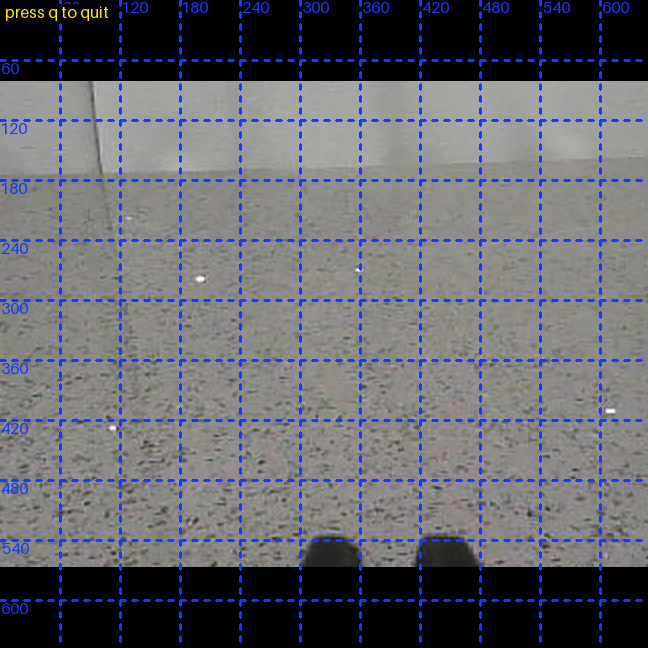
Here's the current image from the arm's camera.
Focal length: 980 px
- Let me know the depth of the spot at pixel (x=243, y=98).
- Approximately 24 inches
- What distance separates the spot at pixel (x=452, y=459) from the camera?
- Approximately 12 inches
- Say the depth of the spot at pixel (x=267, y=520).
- Approximately 11 inches
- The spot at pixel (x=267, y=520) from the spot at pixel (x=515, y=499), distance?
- Approximately 3 inches
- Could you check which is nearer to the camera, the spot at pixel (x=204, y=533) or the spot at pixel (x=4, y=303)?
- The spot at pixel (x=204, y=533)
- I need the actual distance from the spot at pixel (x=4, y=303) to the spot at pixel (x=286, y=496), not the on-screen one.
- Approximately 8 inches
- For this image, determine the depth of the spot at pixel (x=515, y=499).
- Approximately 11 inches
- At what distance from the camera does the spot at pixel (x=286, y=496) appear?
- Approximately 11 inches
